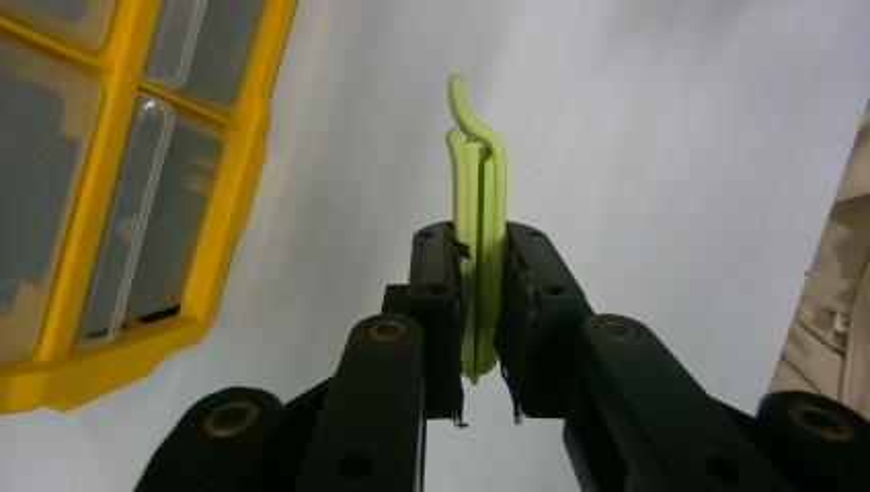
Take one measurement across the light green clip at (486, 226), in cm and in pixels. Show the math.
Physical span: about 1.1 cm
Opposite edges: (455, 229), (504, 225)
Span in the image = sqrt((504 - 455)^2 + (229 - 225)^2) = 49 px
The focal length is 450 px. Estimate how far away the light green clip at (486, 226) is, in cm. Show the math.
Depth = focal length * physical span / span in the image = 450 * 1.1 / 49 = 10.1 cm
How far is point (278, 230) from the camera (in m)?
0.291
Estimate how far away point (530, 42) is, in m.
0.275
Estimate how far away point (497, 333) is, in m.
0.099
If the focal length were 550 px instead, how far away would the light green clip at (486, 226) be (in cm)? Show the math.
Depth = focal length * physical span / span in the image = 550 * 1.1 / 49 = 12.3 cm
